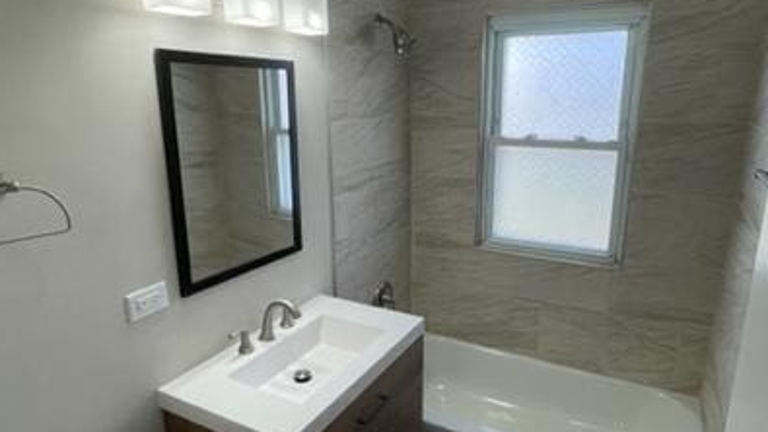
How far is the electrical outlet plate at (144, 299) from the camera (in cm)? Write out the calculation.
Opposite edges: (124, 309), (169, 293)
Physical span ≈ 13.3 cm
Apparent span = √((169 − 124)² + (309 − 293)²) = 48 px
Focal length ≈ 480 px
Distance from the camera = focal length × physical span ÷ apparent span = 480 × 13.3 ÷ 48 = 133.0 cm
